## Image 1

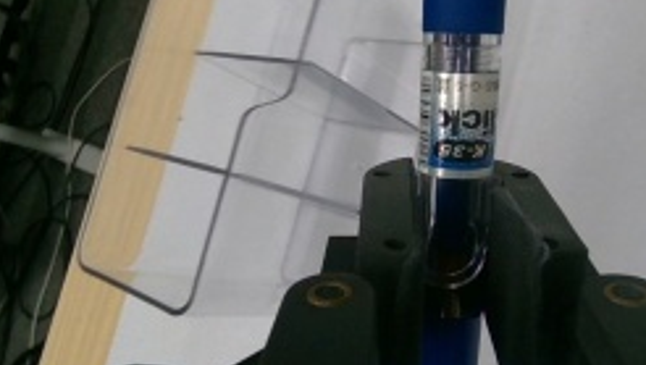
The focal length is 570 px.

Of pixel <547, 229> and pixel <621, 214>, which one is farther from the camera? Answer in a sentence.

I'd go with pixel <621, 214>.

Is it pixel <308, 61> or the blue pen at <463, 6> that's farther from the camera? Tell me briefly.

pixel <308, 61>

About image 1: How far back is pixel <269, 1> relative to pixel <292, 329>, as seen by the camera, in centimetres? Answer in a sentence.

I'd say 17 cm.

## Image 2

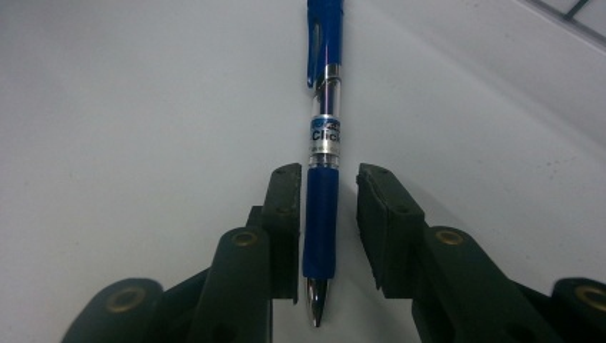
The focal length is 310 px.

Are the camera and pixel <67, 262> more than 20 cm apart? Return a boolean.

false

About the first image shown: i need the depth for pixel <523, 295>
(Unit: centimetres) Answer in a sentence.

I'd estimate 8 cm.

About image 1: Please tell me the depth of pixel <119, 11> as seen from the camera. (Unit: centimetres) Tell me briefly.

Somewhere near 171 cm.

